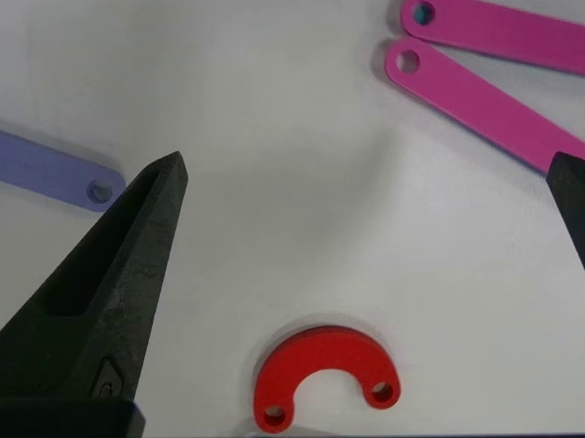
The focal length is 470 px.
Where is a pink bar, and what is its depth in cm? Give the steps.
Position in the image: (478, 26)
Edge pixels: (537, 65), (548, 17)
Size in pixels = √((548 − 537)² + (65 − 17)²) = 49 px
Physical size ≈ 2.0 cm
Distance = focal length × physical size ÷ size in pixels = 470 × 2.0 ÷ 49 = 19.2 cm
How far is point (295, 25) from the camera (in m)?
0.195
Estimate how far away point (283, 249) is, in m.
0.208
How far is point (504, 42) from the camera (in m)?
0.193
